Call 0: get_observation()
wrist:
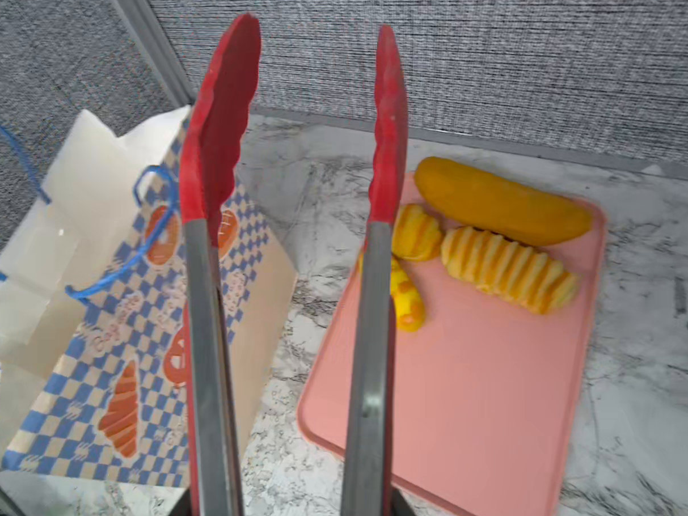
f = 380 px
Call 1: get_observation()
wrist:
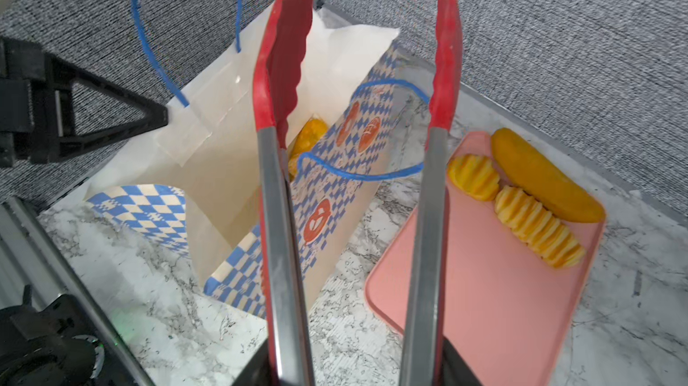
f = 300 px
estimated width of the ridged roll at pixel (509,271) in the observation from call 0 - 2.5 inches
